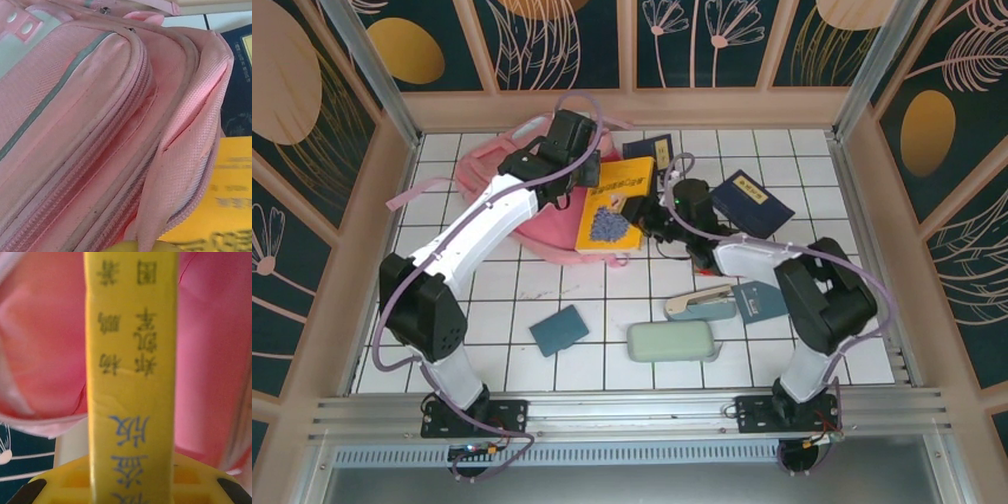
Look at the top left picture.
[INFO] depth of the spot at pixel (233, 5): 44.0 centimetres
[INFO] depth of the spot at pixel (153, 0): 43.3 centimetres
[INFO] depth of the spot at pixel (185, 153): 10.5 centimetres
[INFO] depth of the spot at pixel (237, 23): 42.4 centimetres
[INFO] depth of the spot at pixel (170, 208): 9.3 centimetres
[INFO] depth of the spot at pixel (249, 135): 33.3 centimetres
